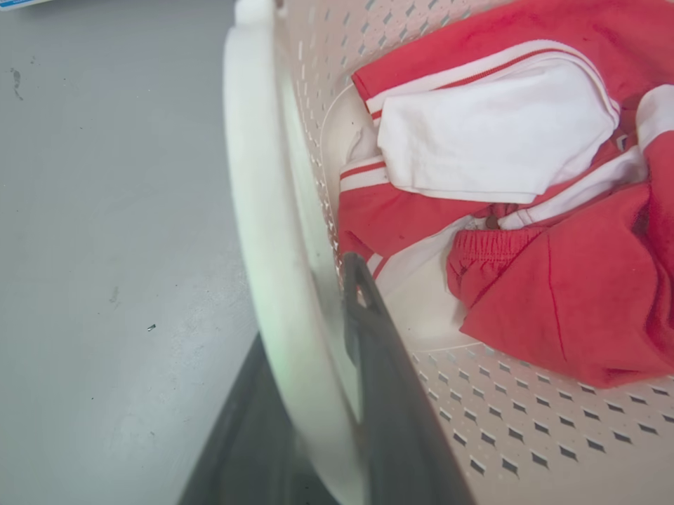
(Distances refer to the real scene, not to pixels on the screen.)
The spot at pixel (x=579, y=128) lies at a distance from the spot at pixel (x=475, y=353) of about 15.9 cm.
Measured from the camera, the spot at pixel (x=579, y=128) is 19.7 cm away.
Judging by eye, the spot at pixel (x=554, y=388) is 20.9 cm from the camera.
